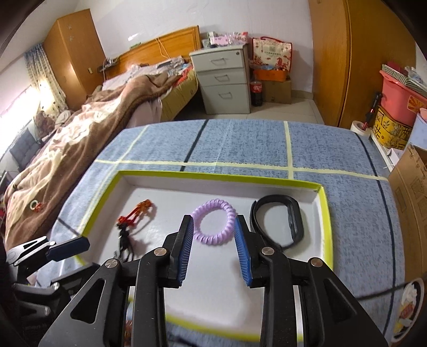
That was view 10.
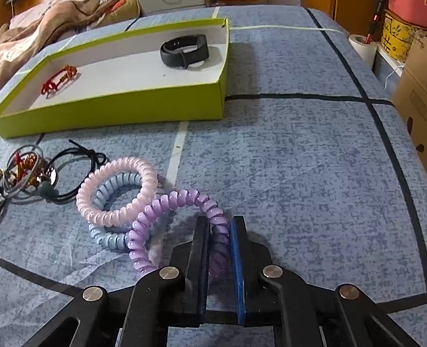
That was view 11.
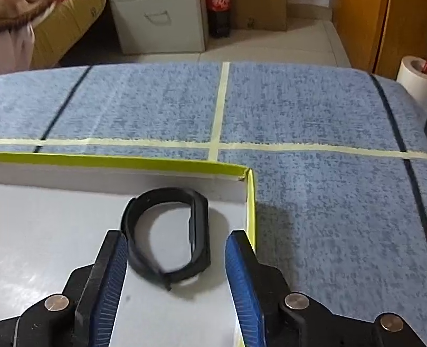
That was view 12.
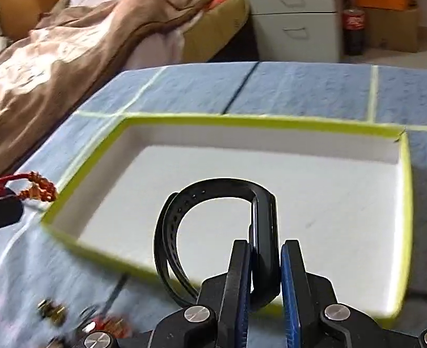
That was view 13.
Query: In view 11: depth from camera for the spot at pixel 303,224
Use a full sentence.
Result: From the lens, the spot at pixel 303,224 is about 5.0 inches away.
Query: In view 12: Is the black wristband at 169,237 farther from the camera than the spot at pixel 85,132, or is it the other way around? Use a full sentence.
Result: Depth comparison of the black wristband at 169,237 and the spot at pixel 85,132: the farther is the spot at pixel 85,132.
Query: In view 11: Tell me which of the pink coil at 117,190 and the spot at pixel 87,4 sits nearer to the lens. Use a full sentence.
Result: Of the two, the pink coil at 117,190 and the spot at pixel 87,4, the one nearest the camera is the pink coil at 117,190.
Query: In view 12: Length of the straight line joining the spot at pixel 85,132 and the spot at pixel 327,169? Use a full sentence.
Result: The segment joining the spot at pixel 85,132 and the spot at pixel 327,169 has a length of 7.8 inches.
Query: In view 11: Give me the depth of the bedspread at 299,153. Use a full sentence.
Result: Relative to the camera, the bedspread at 299,153 sits at a depth of 6.1 inches.
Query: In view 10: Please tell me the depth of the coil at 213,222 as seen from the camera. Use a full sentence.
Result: The coil at 213,222 appears at a camera distance of 7.0 inches.
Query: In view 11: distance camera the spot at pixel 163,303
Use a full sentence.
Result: The spot at pixel 163,303 is at a depth of 2.7 inches.
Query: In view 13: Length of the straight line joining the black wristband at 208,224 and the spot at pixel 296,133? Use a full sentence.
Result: The real-world distance between the black wristband at 208,224 and the spot at pixel 296,133 is approximately 4.1 inches.
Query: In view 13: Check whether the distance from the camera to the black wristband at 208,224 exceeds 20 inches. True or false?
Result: False.
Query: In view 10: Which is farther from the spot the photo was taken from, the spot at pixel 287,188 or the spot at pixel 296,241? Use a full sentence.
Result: Depth comparison of the spot at pixel 287,188 and the spot at pixel 296,241: the farther is the spot at pixel 287,188.
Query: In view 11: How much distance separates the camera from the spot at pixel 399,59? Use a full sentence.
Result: The distance from the camera to the spot at pixel 399,59 comes out to 27.1 inches.
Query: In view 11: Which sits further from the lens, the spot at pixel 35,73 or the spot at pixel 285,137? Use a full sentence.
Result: Of the spot at pixel 285,137 and the spot at pixel 35,73, the one farther from the camera is the spot at pixel 35,73.
